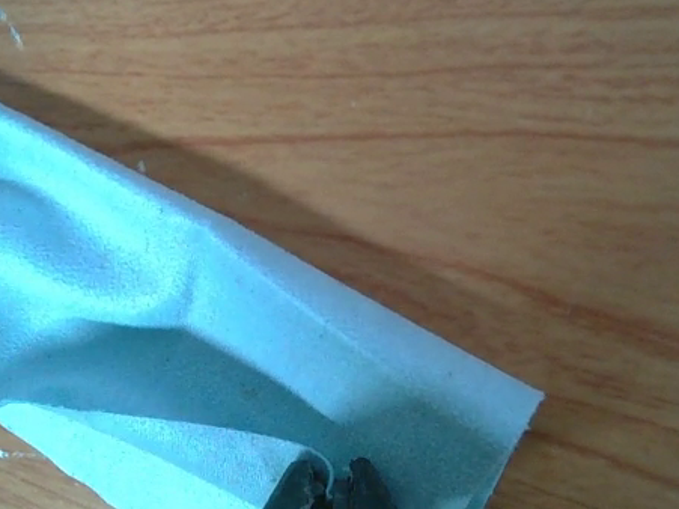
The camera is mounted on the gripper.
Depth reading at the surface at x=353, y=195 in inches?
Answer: 3.6
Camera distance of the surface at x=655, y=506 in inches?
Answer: 3.2
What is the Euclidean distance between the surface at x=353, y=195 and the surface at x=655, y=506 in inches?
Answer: 2.4
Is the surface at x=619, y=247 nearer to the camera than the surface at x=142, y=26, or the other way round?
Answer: surface at x=619, y=247
